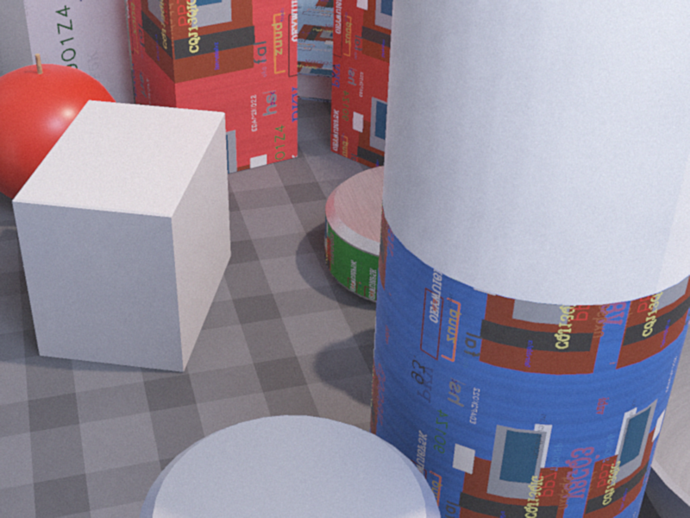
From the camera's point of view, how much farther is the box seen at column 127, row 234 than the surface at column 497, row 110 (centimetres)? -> 19.5 centimeters
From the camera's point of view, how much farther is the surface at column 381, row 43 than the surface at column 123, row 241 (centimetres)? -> 14.0 centimeters
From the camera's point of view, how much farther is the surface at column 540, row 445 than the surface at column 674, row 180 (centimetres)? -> 4.1 centimeters
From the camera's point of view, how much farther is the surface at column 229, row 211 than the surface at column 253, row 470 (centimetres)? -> 30.4 centimeters
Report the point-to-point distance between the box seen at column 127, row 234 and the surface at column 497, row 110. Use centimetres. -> 23.0 centimeters
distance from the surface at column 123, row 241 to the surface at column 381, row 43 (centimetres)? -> 20.7 centimeters
